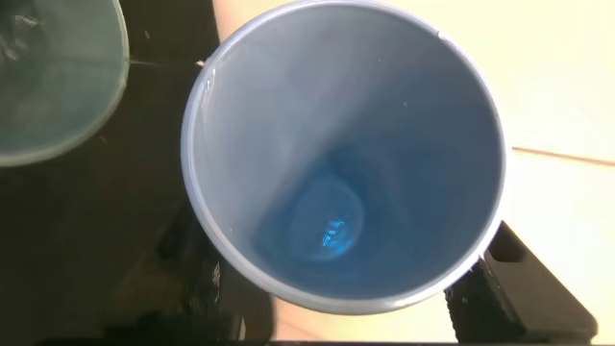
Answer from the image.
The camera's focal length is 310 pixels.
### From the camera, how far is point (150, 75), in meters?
0.227 meters, roughly.

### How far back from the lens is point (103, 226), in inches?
8.6 inches, roughly.

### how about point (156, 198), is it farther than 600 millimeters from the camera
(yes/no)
no

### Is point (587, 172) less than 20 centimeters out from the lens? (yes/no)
no

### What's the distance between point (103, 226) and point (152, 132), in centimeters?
It comes to 7.7 centimeters.

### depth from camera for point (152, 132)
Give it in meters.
Looks like 0.239 meters.

